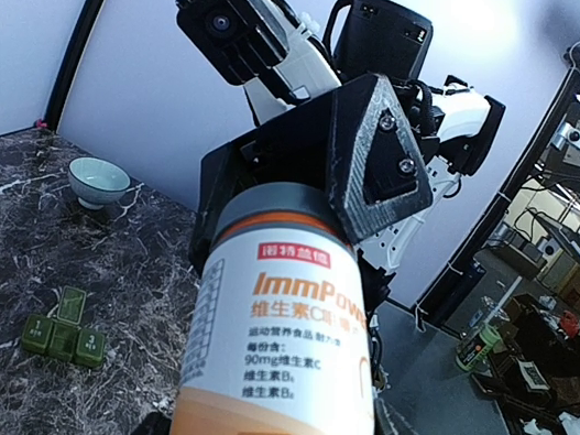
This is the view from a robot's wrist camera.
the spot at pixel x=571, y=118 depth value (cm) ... 68.2
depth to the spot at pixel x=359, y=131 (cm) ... 13.8
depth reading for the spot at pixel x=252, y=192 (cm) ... 12.5
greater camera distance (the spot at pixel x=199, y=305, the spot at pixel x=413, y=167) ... spot at pixel x=413, y=167
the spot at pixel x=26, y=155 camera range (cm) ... 58.8
